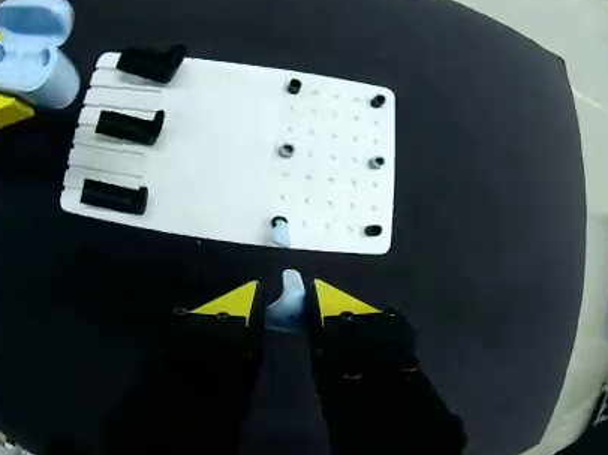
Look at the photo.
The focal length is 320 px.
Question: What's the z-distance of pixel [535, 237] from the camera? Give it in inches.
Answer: Roughly 12.4 in

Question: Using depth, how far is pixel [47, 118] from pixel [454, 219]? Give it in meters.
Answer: Roughly 0.416 m

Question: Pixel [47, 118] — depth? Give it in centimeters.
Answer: Roughly 22.0 cm

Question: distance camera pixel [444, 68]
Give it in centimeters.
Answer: Roughly 30.0 cm

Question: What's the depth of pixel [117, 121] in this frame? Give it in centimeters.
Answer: Roughly 21.3 cm

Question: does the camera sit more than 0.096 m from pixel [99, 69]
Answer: Yes

